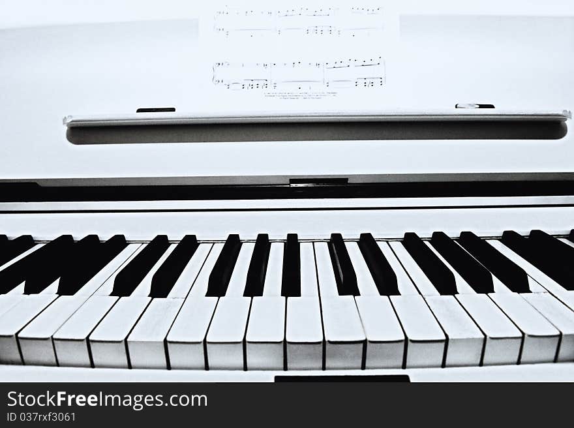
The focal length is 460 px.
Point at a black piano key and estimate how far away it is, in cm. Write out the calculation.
Pixel: (496, 262)
Endpoints: (460, 233), (529, 290)
Apparent span = √((529 − 460)² + (290 − 233)²) = 89 px
True span ≈ 7.6 cm
Depth = focal length × true span ÷ apparent span = 460 × 7.6 ÷ 89 = 39.3 cm
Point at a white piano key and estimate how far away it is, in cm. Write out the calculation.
Pixel: (59, 316)
Endpoints: (23, 359), (132, 249)
Apparent span = √((132 − 23)² + (359 − 249)²) = 155 px
True span ≈ 10.8 cm
Depth = focal length × true span ÷ apparent span = 460 × 10.8 ÷ 155 = 32.1 cm
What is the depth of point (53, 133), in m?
0.49
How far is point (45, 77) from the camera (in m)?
0.50
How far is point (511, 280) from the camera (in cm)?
36.4
